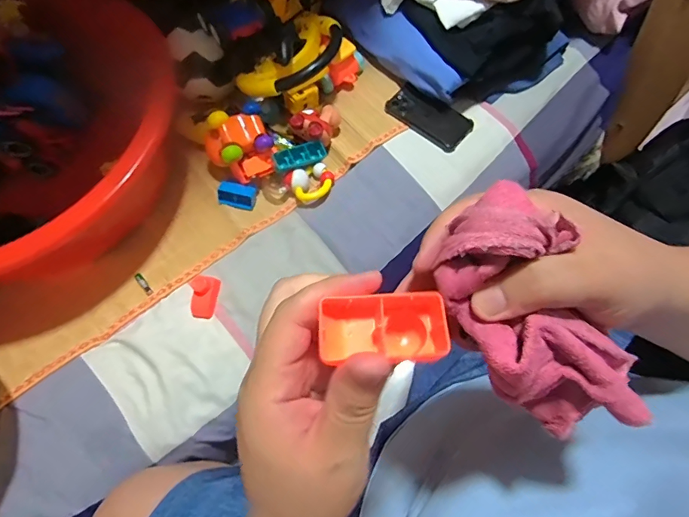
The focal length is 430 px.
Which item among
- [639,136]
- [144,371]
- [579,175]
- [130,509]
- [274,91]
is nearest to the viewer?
[130,509]

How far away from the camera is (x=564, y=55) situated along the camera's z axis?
30.39 inches

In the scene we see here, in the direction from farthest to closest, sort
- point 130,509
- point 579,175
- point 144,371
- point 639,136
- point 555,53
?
point 579,175
point 639,136
point 555,53
point 144,371
point 130,509

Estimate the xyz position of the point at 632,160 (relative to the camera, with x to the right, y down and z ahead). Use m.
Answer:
(0.618, -0.211, 0.930)

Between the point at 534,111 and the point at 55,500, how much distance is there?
0.908m

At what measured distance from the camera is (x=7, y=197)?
732 millimetres

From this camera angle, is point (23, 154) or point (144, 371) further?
point (23, 154)

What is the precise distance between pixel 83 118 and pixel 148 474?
0.590 meters

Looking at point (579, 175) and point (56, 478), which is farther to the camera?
point (579, 175)

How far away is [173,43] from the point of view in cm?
72.5

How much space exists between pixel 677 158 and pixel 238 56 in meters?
0.912

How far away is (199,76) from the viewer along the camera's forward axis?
74.2cm

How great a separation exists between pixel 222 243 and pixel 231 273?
0.210ft

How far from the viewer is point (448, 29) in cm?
70.5

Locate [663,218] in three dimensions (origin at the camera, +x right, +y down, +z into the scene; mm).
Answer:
(684, -85, 930)

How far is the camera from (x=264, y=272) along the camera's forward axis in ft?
2.198

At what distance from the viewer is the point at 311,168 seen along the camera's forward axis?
0.728 meters

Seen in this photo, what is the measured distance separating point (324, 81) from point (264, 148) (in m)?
0.186

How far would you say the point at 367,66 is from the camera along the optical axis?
80.8cm

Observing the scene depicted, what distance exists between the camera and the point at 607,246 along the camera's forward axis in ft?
0.711

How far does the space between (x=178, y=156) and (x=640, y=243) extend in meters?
0.721

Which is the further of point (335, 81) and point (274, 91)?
point (335, 81)

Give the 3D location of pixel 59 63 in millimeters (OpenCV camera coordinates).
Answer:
(-470, -321, 716)
